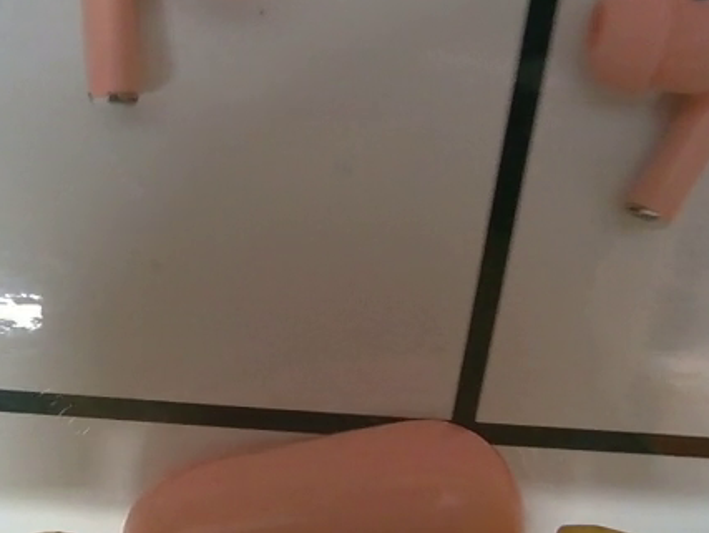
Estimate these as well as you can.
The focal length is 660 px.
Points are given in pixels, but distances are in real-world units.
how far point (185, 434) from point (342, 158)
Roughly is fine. 5 centimetres
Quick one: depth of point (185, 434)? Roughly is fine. 10 centimetres
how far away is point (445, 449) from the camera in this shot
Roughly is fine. 9 centimetres
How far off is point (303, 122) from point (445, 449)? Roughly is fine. 5 centimetres
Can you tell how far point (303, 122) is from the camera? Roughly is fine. 9 centimetres
